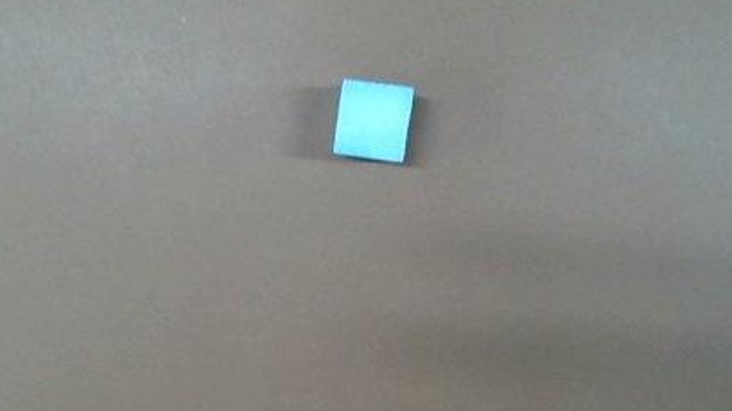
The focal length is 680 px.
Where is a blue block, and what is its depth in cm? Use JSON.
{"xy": [374, 111], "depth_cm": 56.1}
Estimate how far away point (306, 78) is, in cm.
61.6
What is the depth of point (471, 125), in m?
0.619
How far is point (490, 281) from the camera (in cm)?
63.8
